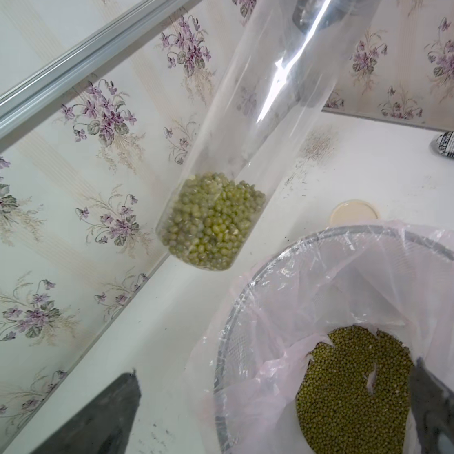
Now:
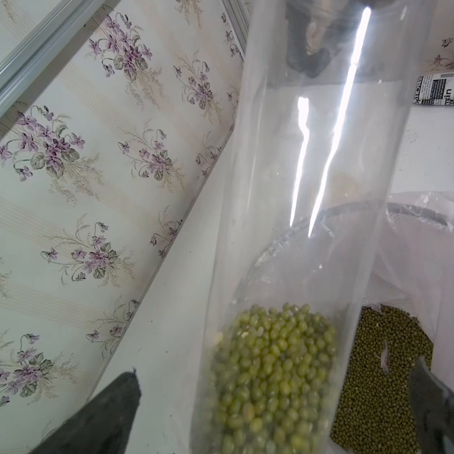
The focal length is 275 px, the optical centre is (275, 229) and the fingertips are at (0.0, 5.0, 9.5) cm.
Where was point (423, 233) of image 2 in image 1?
[431, 264]
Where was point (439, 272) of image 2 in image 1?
[439, 303]
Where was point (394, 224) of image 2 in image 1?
[407, 251]
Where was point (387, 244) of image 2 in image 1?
[397, 269]
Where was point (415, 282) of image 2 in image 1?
[415, 311]
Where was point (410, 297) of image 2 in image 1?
[408, 324]
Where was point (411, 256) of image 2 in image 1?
[416, 283]
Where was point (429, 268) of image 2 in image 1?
[430, 298]
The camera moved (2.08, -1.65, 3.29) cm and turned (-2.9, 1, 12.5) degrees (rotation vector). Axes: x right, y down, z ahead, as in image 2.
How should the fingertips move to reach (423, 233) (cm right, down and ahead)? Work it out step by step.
In image 1: (431, 264)
Lens distortion: small, but non-square pixels can throw off triangulation
Depth by eye ≈ 20.9 cm
Right of the camera = (x − centre x) × depth / focal length = (423 − 275) × 20.9 / 275 = 11.2 cm
Down from the camera = (y − centre y) × depth / focal length = (233 − 229) × 20.9 / 275 = 0.3 cm
From the fingertips = (right, down, depth) − fingertips = (11.2, 0.3, 20.9) − (0.0, 5.0, 9.5) = (11.2, -4.7, 11.4) cm
Between the fingers? no
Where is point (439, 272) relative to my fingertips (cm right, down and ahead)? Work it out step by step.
In image 1: (439, 303)
Lens distortion: small, but non-square pixels can throw off triangulation
Depth by eye ≈ 22.2 cm
Right of the camera ≈ 13.3 cm
Down from the camera ≈ 3.3 cm
From the fingertips = (right, down, depth) − fingertips = (13.3, 3.3, 22.2) − (0.0, 5.0, 9.5) = (13.3, -1.7, 12.7) cm
Between the fingers? no
